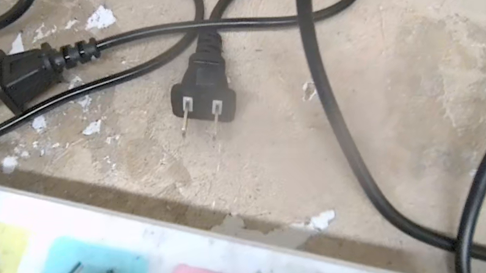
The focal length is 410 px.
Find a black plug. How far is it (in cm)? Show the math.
Position in the image: (201, 94)
Edges: (171, 90), (226, 76)
Apparent size = sqrt((226 - 171)^2 + (90 - 76)^2) = 57 px
True size: about 2.4 cm
Depth = focal length * true size / apparent size = 410 * 2.4 / 57 = 17.3 cm
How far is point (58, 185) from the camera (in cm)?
17.9
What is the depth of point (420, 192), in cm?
16.6
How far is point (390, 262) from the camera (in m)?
0.157
